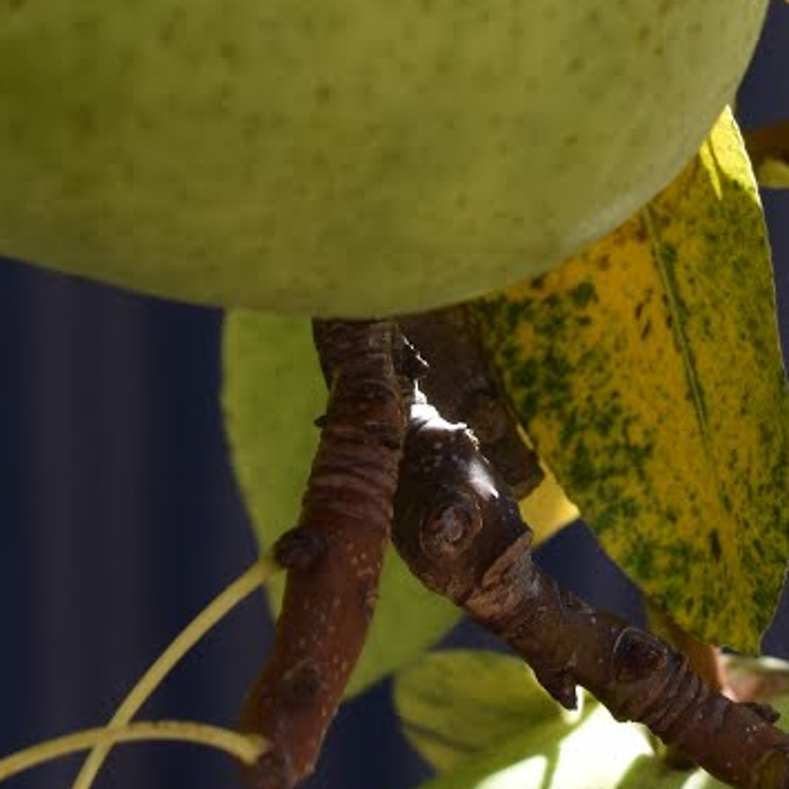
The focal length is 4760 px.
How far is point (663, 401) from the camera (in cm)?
42.7
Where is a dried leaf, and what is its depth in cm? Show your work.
Pixel: (667, 394)
Edges: (647, 210), (703, 636)
Apparent size = √((703 - 647)² + (636 - 210)²) = 430 px
True size ≈ 3.9 cm
Depth = focal length × true size / apparent size = 4760 × 3.9 / 430 = 43.2 cm
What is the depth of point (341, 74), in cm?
33.8
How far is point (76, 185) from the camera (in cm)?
34.0
